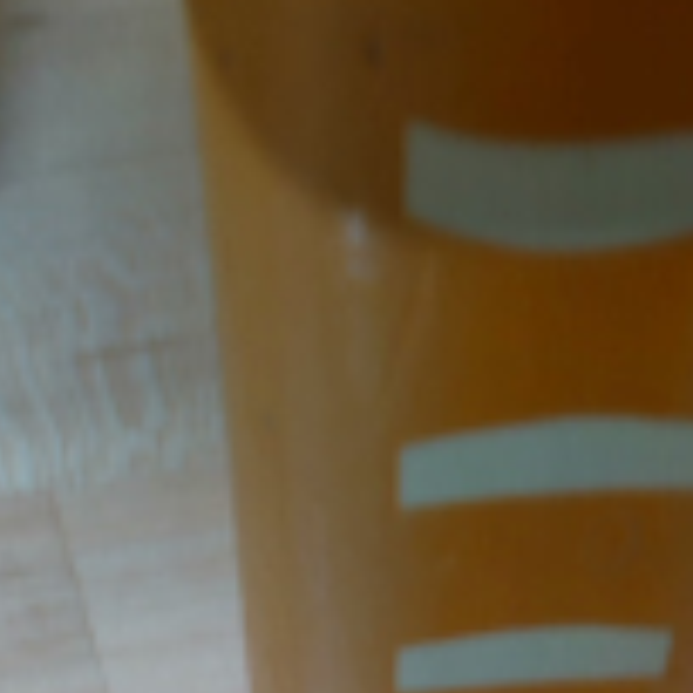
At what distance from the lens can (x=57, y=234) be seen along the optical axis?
68 mm

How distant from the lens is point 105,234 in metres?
0.07

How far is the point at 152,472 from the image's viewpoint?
0.08 meters

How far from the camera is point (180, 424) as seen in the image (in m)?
0.08

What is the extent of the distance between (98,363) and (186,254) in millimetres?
12

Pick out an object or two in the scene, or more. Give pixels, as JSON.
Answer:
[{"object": "toast", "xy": [458, 377]}]

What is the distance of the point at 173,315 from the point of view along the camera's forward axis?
0.07 m

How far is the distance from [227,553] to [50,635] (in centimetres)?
2.1

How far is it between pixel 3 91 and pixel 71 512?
3.3 cm

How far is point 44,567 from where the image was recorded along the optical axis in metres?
0.09

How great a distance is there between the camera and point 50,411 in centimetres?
7.6

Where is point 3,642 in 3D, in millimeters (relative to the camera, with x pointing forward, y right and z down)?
(90, -37, 24)

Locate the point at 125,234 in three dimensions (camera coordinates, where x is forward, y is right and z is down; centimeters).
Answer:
(6.8, -1.8, -0.7)

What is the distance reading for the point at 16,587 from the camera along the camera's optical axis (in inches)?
3.41
